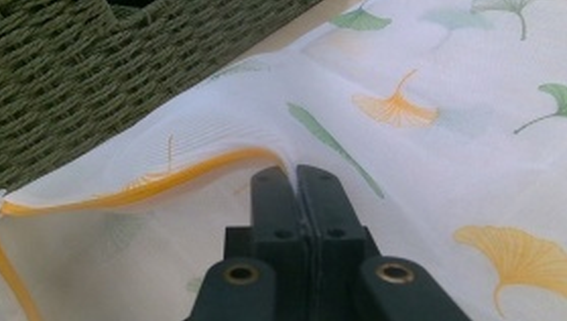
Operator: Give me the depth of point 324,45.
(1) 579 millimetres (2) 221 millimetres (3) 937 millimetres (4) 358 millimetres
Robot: 4
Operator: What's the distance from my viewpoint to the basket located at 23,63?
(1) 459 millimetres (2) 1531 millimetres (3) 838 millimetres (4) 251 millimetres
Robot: 4
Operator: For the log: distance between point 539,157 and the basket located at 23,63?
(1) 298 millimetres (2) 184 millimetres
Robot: 1
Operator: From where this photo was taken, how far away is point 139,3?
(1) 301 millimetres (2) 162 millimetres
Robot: 1
